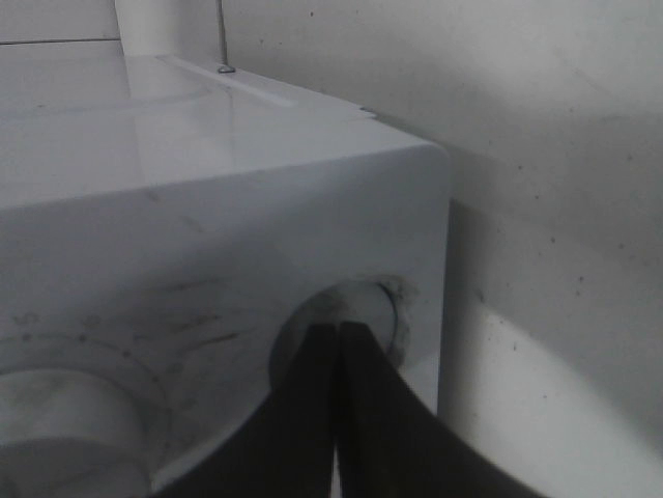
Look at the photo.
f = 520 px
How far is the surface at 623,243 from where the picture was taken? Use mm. 104mm
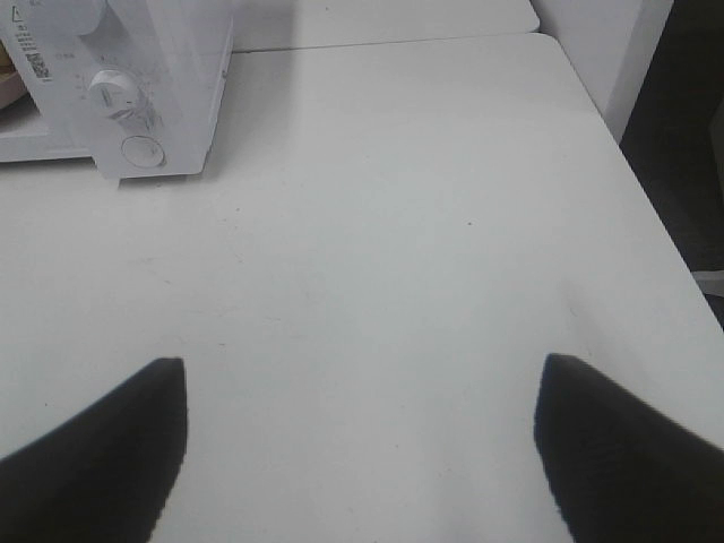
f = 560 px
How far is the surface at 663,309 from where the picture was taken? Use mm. 429mm
